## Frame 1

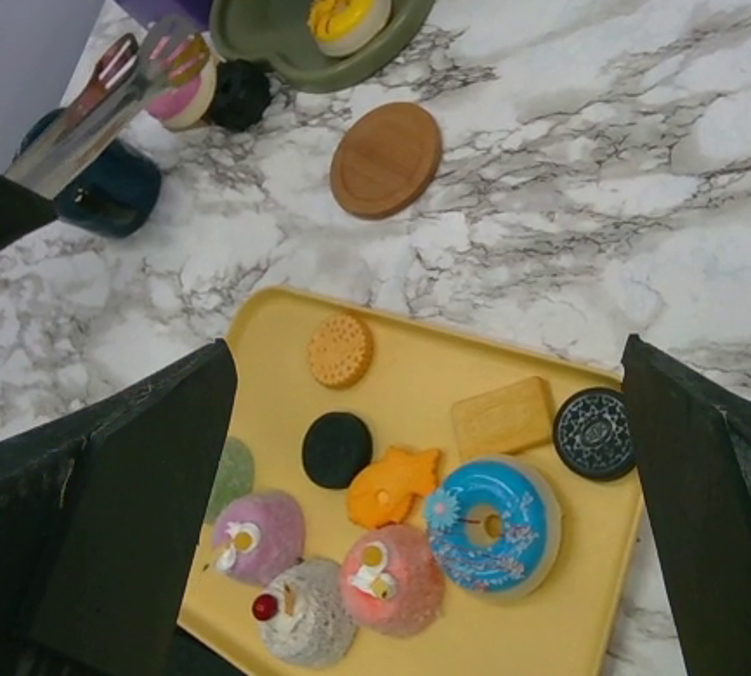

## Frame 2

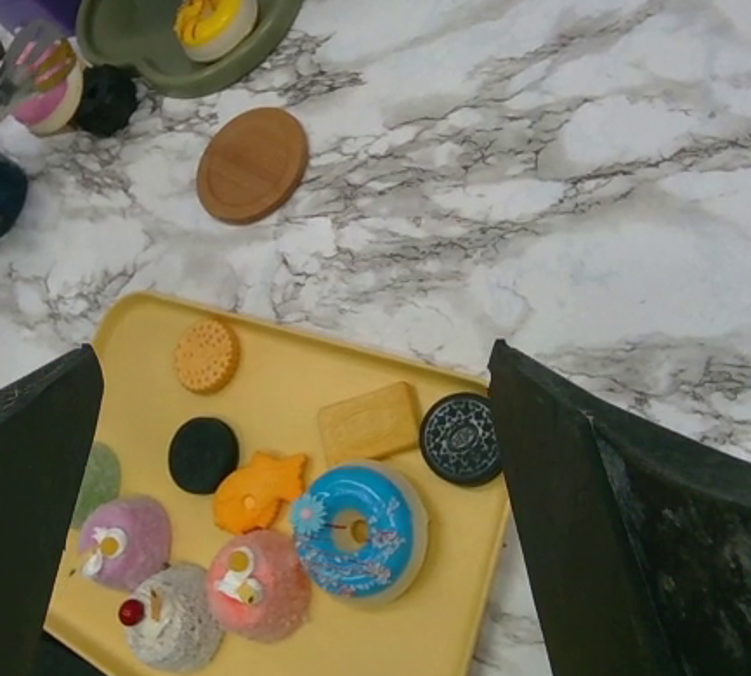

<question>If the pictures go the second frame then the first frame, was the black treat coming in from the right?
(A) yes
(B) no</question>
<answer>B</answer>
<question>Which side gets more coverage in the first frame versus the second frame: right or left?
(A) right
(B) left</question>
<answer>B</answer>
